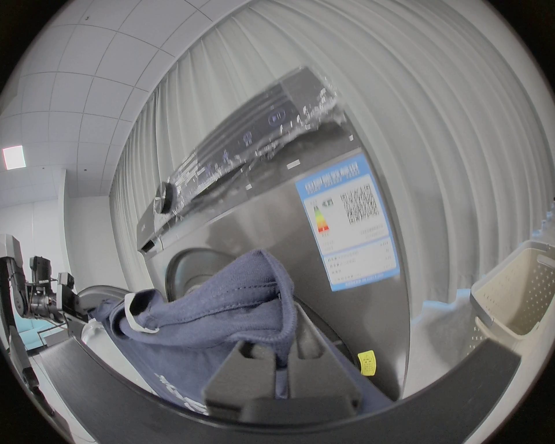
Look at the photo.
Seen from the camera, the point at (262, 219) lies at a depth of 17.1 cm.
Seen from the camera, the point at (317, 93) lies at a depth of 12.1 cm.
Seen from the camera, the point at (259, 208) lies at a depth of 17.1 cm.
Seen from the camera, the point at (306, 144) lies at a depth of 13.9 cm.
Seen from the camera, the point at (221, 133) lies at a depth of 18.1 cm.
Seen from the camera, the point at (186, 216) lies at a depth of 23.0 cm.
